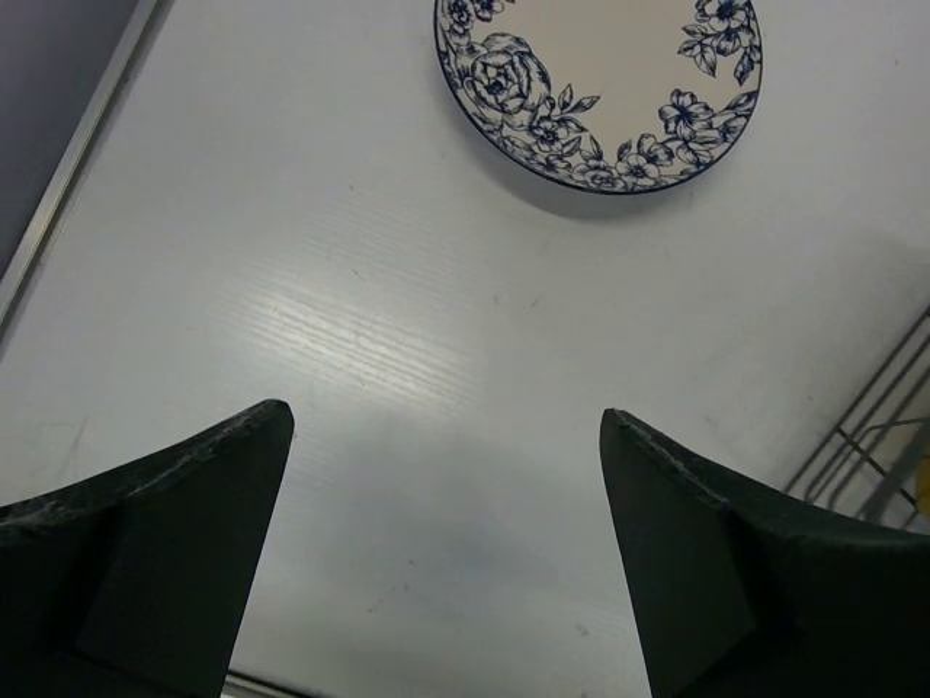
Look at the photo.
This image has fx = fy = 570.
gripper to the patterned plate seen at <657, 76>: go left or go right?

My answer: right.

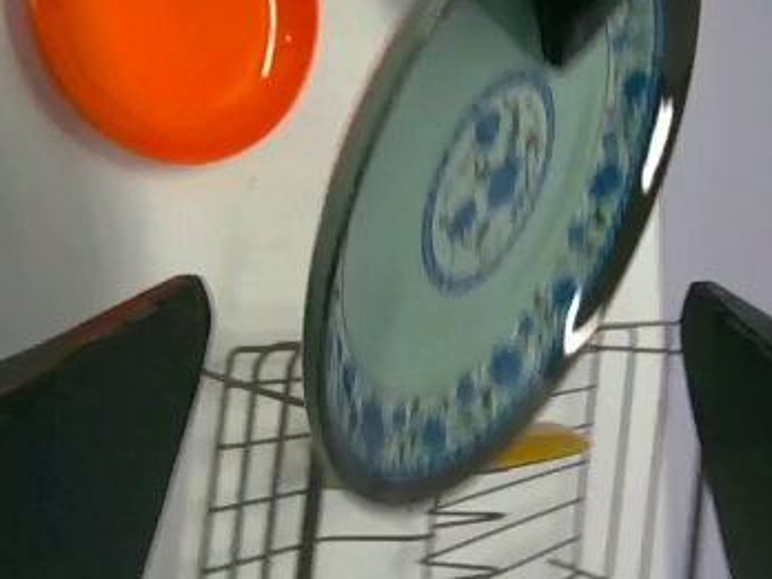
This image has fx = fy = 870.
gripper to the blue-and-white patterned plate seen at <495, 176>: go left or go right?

My answer: right.

